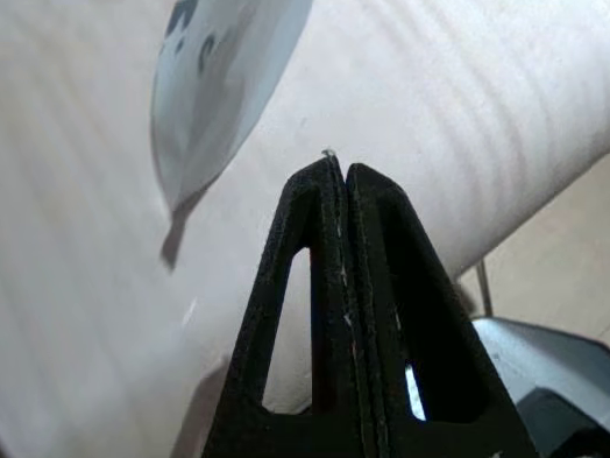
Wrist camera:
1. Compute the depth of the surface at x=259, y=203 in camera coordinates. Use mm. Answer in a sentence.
The distance between the lens and the surface at x=259, y=203 is 218 mm.
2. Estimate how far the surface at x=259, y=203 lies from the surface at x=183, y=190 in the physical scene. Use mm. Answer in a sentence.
The surface at x=183, y=190 and the surface at x=259, y=203 sit about 22 mm from each other.
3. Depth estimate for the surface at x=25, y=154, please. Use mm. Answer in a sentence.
Seen from the camera, the surface at x=25, y=154 lies at a depth of 209 mm.
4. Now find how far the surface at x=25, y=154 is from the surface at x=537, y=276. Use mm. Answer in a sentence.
The actual distance between the surface at x=537, y=276 and the surface at x=25, y=154 is close to 986 mm.
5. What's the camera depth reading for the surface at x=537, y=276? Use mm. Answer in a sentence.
From the viewpoint of this photo, the surface at x=537, y=276 is 1102 mm away.
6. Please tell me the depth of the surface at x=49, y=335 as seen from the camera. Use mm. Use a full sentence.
The camera's distance to the surface at x=49, y=335 comes out to 191 mm.
